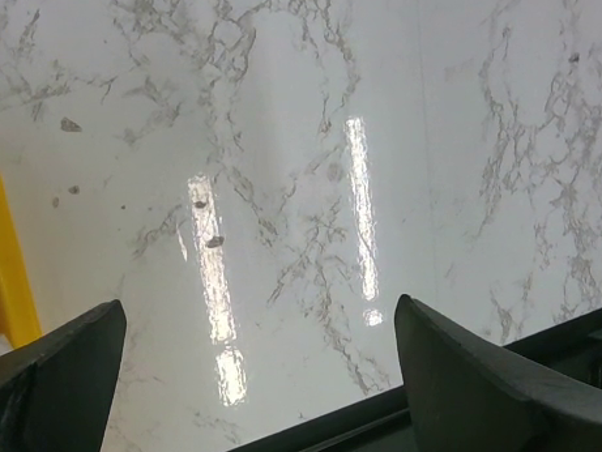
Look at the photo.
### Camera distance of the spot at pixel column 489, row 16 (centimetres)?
39.3 centimetres

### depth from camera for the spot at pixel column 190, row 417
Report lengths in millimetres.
312 millimetres

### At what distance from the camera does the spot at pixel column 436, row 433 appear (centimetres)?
11.7 centimetres

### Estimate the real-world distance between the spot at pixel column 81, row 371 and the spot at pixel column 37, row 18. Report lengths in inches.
8.4 inches

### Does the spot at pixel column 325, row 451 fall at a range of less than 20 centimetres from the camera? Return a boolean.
false

